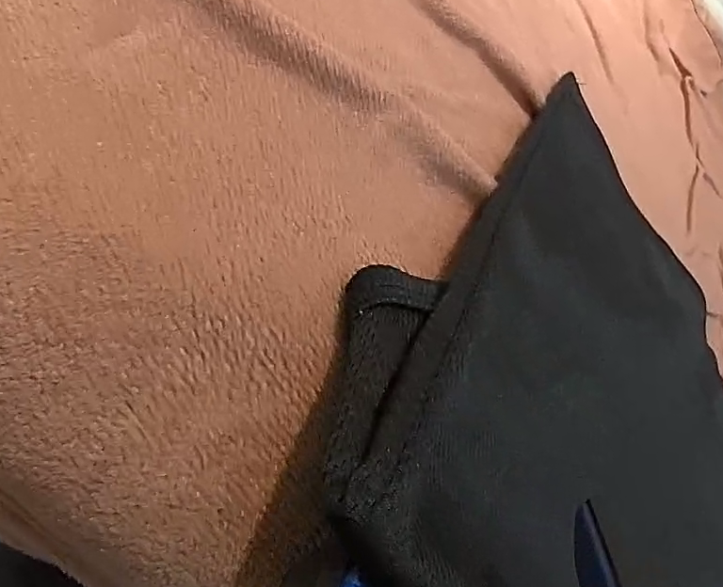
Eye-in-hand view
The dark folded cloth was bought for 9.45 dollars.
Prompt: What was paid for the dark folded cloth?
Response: The dark folded cloth cost 9.45 dollars.

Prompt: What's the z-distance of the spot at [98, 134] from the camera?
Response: 10.5 centimeters.

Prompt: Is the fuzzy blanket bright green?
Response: No, the fuzzy blanket is a brownish orange.

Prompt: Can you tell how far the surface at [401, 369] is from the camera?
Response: 13.3 centimeters.

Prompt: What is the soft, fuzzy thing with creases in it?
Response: A plush blanket.

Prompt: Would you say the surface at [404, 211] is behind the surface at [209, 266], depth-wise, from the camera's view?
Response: Yes.

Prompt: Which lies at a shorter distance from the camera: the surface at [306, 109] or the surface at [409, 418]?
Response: The surface at [409, 418].

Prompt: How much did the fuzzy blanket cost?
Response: Can't tell from the photo.

